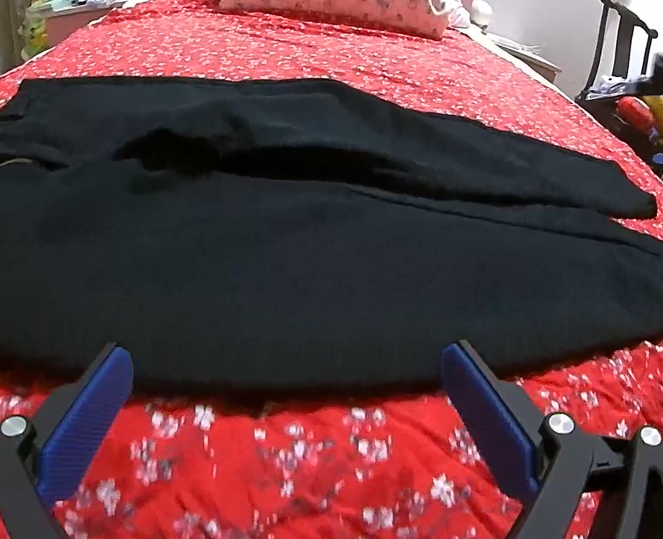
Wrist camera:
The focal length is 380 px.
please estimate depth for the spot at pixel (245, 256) 0.211 m
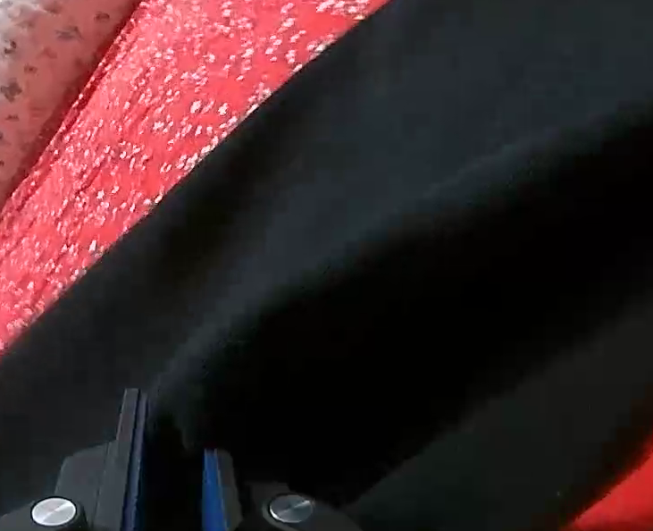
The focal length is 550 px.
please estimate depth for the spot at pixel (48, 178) 0.755 m
